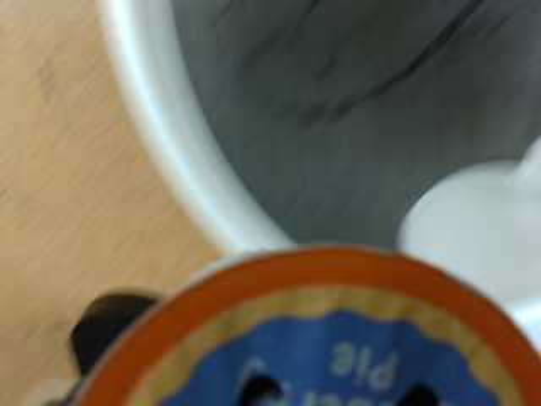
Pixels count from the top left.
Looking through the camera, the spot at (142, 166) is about 41cm away.
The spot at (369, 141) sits 19cm from the camera.
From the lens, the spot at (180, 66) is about 18cm away.
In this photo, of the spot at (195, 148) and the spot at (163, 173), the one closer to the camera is the spot at (195, 148).
